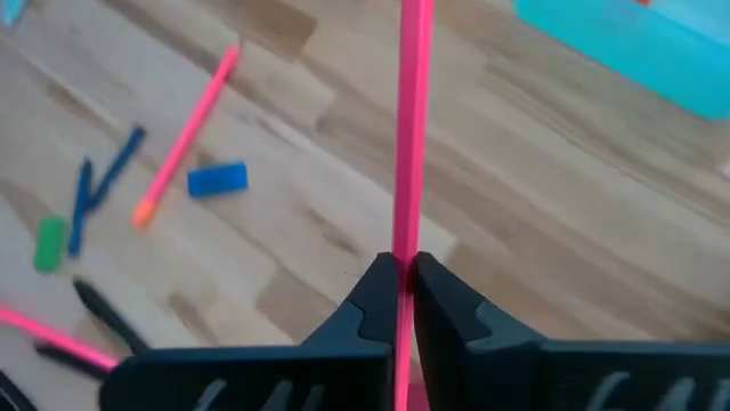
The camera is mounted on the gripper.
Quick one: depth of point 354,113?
0.294 metres
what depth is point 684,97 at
0.243 metres
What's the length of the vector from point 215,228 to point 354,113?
0.147 metres
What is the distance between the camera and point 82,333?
0.310 metres
